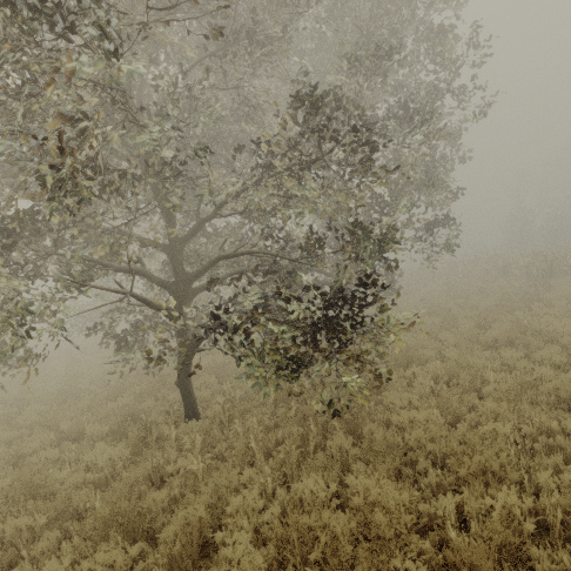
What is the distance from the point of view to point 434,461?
18.8ft

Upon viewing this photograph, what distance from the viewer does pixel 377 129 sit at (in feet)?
29.1

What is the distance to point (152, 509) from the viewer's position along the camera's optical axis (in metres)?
5.50

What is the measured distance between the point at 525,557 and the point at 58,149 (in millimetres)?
6020

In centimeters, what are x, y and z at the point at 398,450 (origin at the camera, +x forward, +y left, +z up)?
(559, -170, -247)

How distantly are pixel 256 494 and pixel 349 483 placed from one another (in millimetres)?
1291

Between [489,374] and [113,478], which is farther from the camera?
[489,374]

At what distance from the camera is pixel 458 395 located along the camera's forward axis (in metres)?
7.21

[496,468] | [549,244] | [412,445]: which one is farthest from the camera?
[549,244]

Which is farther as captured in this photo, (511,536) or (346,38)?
(346,38)

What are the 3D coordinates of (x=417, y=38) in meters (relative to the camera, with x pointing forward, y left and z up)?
(11.67, -4.16, 7.75)

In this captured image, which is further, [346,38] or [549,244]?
[549,244]

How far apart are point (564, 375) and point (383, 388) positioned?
141 inches

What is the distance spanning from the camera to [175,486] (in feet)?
19.3

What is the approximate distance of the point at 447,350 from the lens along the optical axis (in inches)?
409

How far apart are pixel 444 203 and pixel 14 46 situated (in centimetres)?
1366

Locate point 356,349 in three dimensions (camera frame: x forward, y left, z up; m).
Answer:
(6.18, -1.18, -1.06)

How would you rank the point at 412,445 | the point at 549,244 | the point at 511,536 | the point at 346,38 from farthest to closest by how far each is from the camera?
the point at 549,244
the point at 346,38
the point at 412,445
the point at 511,536

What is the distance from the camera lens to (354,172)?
646 cm

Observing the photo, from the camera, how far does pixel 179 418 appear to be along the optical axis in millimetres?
8771

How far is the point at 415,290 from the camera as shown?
24.5m

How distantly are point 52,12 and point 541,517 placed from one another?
22.4 ft
